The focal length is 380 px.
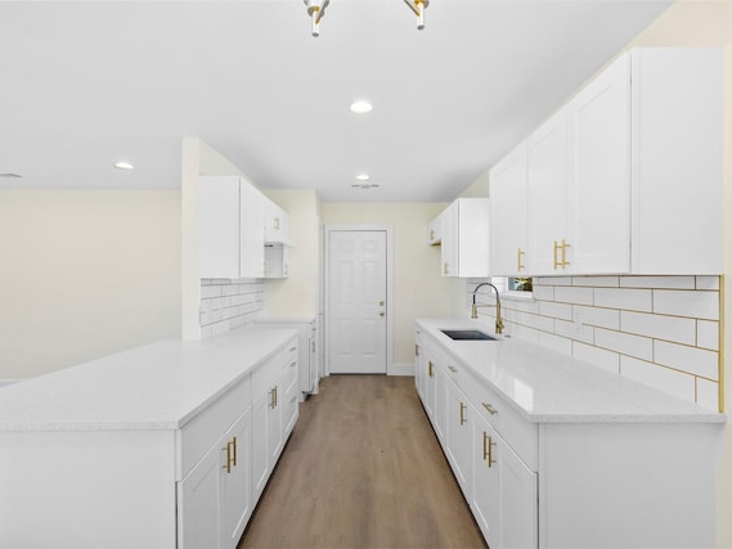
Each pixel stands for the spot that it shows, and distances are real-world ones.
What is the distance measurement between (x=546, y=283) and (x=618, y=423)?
1291 millimetres

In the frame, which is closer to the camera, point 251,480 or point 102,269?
point 251,480

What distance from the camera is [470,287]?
4272 millimetres

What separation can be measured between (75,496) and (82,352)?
428 cm

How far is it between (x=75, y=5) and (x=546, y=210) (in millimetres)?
2169

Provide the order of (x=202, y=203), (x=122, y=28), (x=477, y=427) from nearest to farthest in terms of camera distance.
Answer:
(x=122, y=28), (x=477, y=427), (x=202, y=203)

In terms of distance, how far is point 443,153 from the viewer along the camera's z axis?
3204 mm

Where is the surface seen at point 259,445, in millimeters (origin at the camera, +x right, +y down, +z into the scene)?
(-622, 996, 2190)

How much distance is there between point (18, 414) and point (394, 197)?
421 cm

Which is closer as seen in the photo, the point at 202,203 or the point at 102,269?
the point at 202,203

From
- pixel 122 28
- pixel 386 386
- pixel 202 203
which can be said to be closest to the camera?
pixel 122 28

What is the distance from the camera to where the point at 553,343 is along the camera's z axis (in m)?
2.39

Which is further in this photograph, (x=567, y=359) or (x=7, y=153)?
(x=7, y=153)

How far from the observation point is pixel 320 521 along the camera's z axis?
6.90 ft

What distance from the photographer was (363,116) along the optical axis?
2455 mm

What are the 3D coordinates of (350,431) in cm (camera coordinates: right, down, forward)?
(-14, 138, 332)

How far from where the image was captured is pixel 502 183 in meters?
2.36

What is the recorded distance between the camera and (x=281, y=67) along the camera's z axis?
6.19 feet

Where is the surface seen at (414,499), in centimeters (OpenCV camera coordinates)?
(30, 138, 231)

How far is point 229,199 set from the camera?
2.79m

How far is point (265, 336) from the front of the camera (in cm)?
308

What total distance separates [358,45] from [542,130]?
0.97m

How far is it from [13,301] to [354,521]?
5080 millimetres
